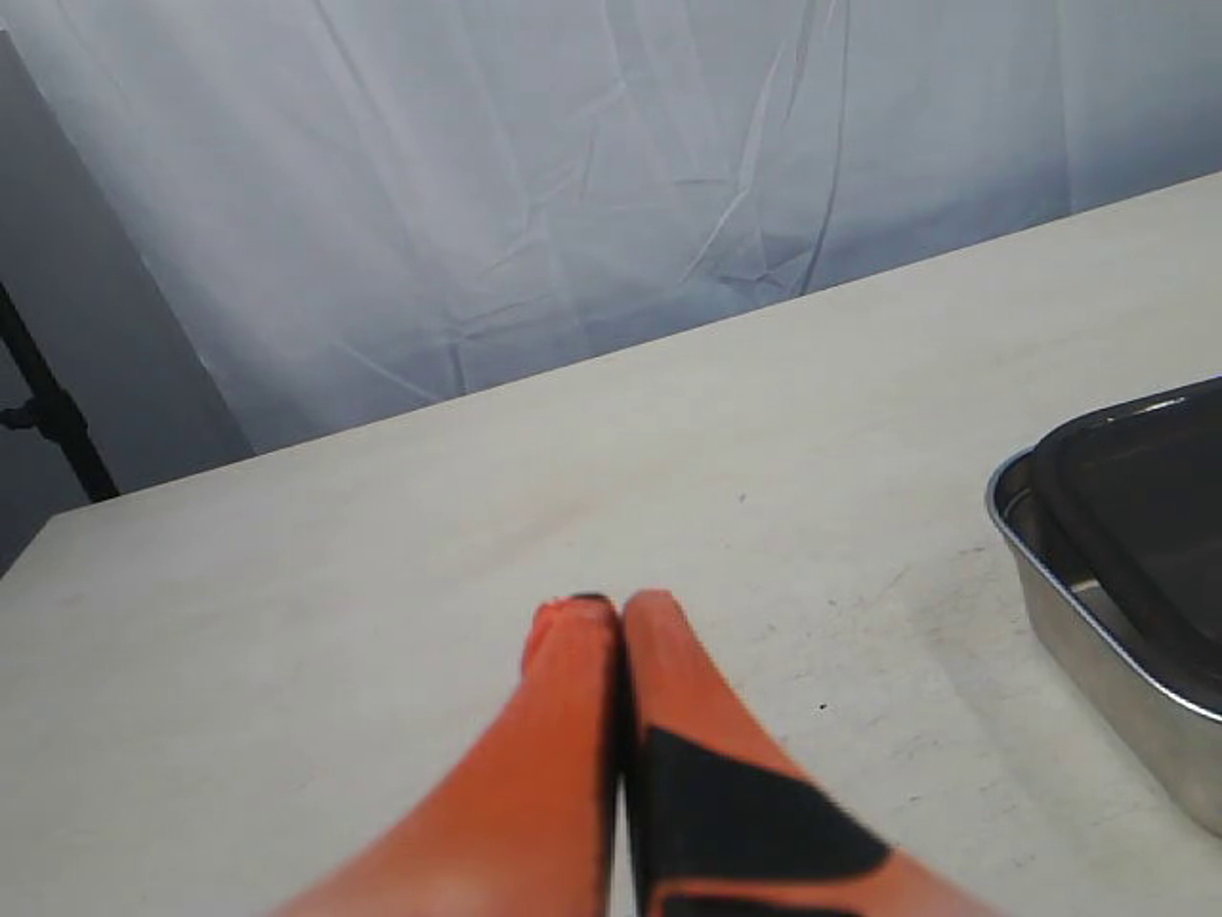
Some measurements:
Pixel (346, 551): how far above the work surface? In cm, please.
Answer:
It's 0.0cm up.
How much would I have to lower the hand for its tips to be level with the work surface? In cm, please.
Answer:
The tips are 19.6cm up.
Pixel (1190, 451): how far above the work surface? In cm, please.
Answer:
Its height is 5.6cm.
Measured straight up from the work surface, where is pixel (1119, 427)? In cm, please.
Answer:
It's 6.3cm up.
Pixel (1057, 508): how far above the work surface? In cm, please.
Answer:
It's 6.3cm up.
